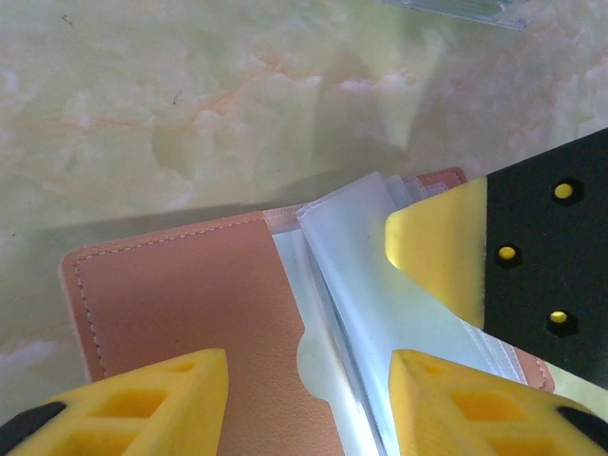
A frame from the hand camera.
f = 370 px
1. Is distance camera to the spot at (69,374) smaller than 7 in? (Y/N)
Y
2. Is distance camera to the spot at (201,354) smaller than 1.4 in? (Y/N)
N
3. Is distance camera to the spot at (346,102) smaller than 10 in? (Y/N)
Y
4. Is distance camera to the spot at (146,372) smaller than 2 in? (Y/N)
N
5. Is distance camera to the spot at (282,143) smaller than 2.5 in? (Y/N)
N
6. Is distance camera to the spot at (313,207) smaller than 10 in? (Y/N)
Y
